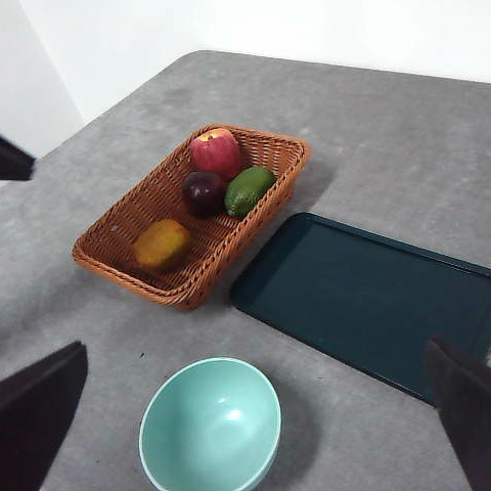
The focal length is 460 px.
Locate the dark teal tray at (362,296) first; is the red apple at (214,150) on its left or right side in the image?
Left.

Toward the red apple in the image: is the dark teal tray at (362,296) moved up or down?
Up.

